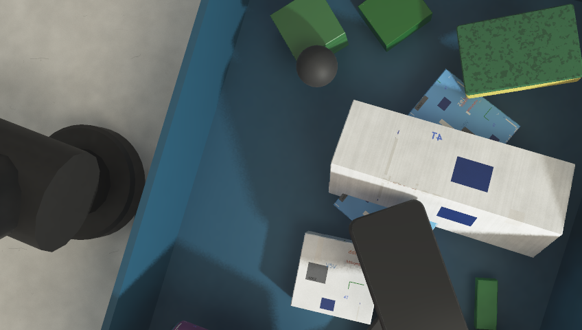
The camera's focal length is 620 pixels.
> Find the distance between the box located at <453, 178> and pixel <470, 32>. I need it in centimetres.
13.6 centimetres.
> How far is the cube located at <309, 26> away from the sponge located at <520, 51> in centimetres?
19.7 centimetres.
> Depth estimate for the box located at <453, 178>, please. I need it in centimetres.
55.1 centimetres.
> the camera and the cube located at <309, 26> less than 100 centimetres apart? (yes/no)
Yes.
> Distance, pixel <482, 110> to the block located at <394, 19> in centimetres?
12.5 centimetres.
> How far is pixel <470, 32> from where the picture was taken in centimetres?
57.1 centimetres.
> Is it pixel <195, 320> or pixel <520, 150> that's farther from the camera?
Pixel <195, 320>.
